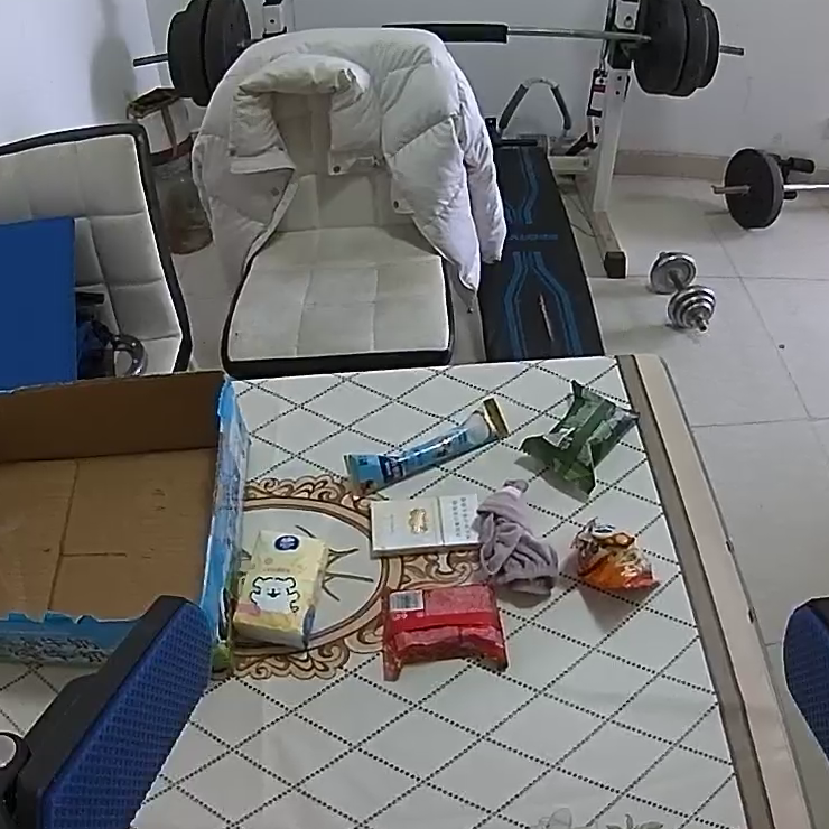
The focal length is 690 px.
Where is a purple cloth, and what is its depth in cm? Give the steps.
Position in the image: (519, 540)
Endpoints: (487, 496), (530, 583)
Span in the image = √((530 − 487)² + (583 − 496)²) = 97 px
True span ≈ 8.8 cm
Depth = focal length × true span ÷ span in the image = 690 × 8.8 ÷ 97 = 62.6 cm
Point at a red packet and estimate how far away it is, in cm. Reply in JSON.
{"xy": [445, 629], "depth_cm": 55.4}
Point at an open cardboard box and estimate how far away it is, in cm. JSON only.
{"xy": [76, 528], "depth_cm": 60.7}
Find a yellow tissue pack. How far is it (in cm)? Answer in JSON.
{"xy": [278, 596], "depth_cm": 54.2}
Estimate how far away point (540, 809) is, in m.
0.479
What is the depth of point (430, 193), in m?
1.304
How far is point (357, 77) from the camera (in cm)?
117.4
